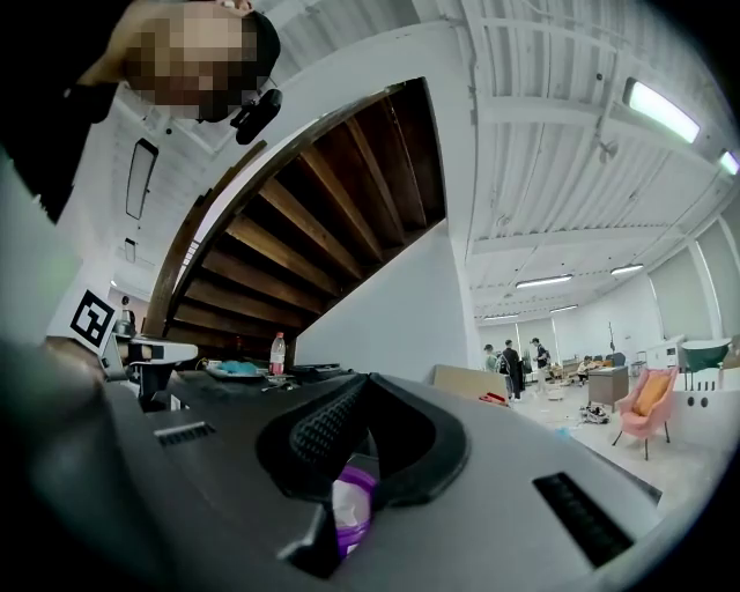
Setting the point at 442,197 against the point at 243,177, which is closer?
the point at 243,177

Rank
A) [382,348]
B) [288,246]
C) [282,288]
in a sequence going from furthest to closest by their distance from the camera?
[382,348], [282,288], [288,246]

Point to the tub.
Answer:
(354,509)

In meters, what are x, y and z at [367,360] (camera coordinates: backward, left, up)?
(-1.507, 0.029, -0.614)

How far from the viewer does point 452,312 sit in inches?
55.07

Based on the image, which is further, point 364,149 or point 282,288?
point 282,288

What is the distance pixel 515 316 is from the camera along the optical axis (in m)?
3.71

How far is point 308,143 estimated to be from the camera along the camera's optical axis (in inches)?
25.06

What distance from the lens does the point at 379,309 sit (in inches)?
62.93

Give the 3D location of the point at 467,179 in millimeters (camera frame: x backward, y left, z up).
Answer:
(-1042, -703, 810)

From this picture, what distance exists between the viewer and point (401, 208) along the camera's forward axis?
4.574ft

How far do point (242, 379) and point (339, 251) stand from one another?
41.85 inches

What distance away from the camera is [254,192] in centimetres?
67.7

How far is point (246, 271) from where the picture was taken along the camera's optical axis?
41.04 inches

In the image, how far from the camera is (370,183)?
39.60 inches

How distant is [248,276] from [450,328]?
62.43 inches

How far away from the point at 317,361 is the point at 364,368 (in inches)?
20.37

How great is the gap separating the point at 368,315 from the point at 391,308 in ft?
0.74
